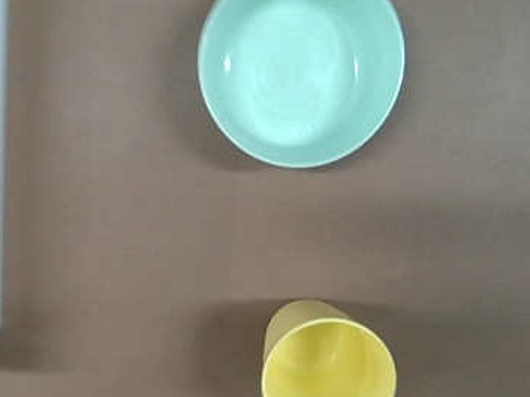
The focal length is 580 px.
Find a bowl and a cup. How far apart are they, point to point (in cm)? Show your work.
Bowl: pixel (300, 42), depth: about 37.5 cm
Cup: pixel (327, 364), depth: about 40.6 cm
Offset across the image: about 21.6 cm
Depth offset = 40.6 - 37.5 = 3.1 cm
Total distance = sqrt(offset across the image^2 + depth offset^2) = sqrt(21.6^2 + 3.1^2) = 21.8 cm
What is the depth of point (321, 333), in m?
0.406
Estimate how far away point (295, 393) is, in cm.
38.7
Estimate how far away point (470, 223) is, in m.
0.393
